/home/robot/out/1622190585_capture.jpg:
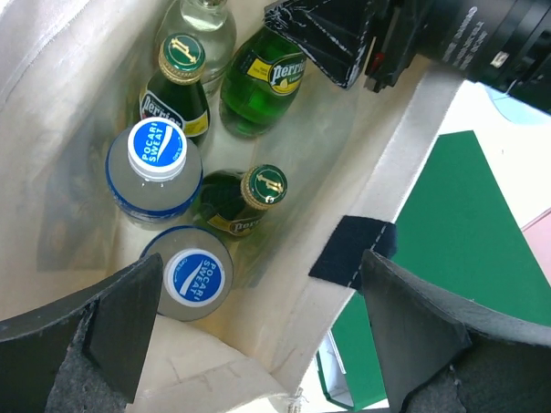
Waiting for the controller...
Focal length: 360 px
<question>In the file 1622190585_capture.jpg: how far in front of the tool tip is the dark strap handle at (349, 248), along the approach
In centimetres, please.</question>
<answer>1.9 cm along the approach axis.</answer>
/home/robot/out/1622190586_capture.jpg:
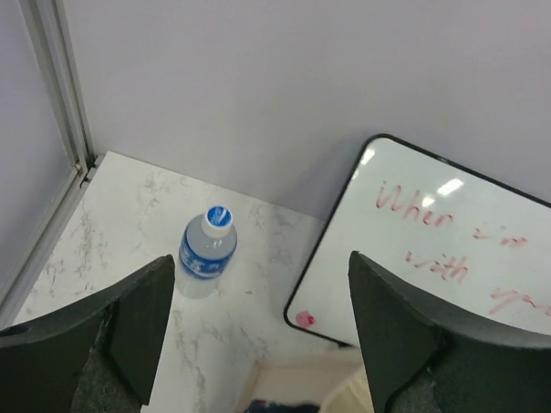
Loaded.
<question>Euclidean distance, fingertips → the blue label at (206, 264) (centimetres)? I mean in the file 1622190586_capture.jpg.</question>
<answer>About 26.3 cm.</answer>
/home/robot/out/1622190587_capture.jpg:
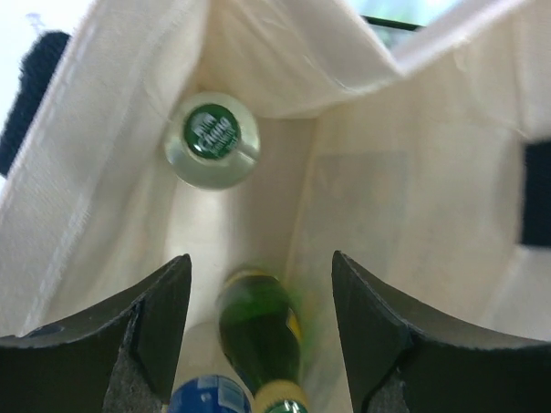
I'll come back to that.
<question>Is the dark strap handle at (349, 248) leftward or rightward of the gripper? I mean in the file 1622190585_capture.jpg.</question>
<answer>For the dark strap handle at (349, 248), it's right.</answer>
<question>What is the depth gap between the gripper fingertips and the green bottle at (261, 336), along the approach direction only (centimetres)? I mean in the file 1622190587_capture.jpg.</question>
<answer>Close to 0.9 cm.</answer>
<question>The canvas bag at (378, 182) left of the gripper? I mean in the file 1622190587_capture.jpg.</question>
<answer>No.</answer>
